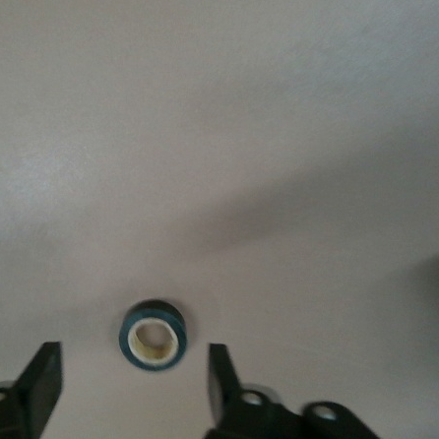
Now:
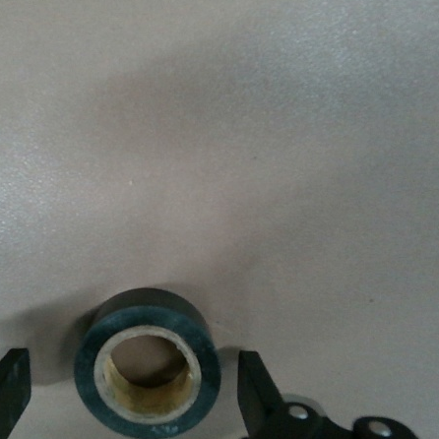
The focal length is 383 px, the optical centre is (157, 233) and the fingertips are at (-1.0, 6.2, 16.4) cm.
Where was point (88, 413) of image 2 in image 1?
[124, 357]
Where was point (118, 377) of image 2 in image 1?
[138, 341]
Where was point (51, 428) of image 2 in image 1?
[106, 363]
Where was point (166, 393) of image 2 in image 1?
[161, 350]
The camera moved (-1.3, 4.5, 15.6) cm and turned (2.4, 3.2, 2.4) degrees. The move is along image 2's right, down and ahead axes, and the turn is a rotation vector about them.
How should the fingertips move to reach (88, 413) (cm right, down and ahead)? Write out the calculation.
Match in image 1: (124, 357)
Lens distortion: small
With the camera's turn undone = (124, 357) rotated by (-2.4, -3.2, -2.4) degrees = (107, 378)
Disparity in y = 378 - 413 = -35 px
Pixels from centre = 378 - 233 = 145 px
Depth = (focal length · move down - pixels from centre · move ahead) / disparity = (383 · 4.5 - 145 · 15.6) / (-35) = (1723.5 - 2262) / (-35) = -538.5 / (-35) = 15.4 cm
Right of the camera = (x - centre x) · depth / focal length = (88 - 157) · 15.4 / 383 = -2.8 cm
Down from the camera = (y - centre y) · depth / focal length = (413 - 233) · 15.4 / 383 = 7.2 cm
From the fingertips = (right, down, depth) - fingertips = (-2.8, 7.2, 15.4) - (-1.0, 6.2, 16.4) = (-1.8, 1.0, -1.0) cm
Would closing now pinch that exact spot? yes
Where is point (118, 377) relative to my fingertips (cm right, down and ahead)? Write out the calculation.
Match in image 1: (138, 341)
Lens distortion: small
With the camera's turn undone = (138, 341) rotated by (-2.4, -3.2, -2.4) degrees = (121, 360)
Disparity in y = 360 - 377 = -17 px
Pixels from centre = 360 - 233 = 127 px
Depth = (focal length · move down - pixels from centre · move ahead) / disparity = (383 · 4.5 - 127 · 15.6) / (-17) = (1723.5 - 1981.2) / (-17) = -257.7 / (-17) = 15.2 cm
Right of the camera = (x - centre x) · depth / focal length = (118 - 157) · 15.2 / 383 = -1.5 cm
Down from the camera = (y - centre y) · depth / focal length = (377 - 233) · 15.2 / 383 = 5.7 cm
From the fingertips = (right, down, depth) - fingertips = (-1.5, 5.7, 15.2) - (-1.0, 6.2, 16.4) = (-0.5, -0.5, -1.2) cm
Would closing now pinch that exact spot? yes
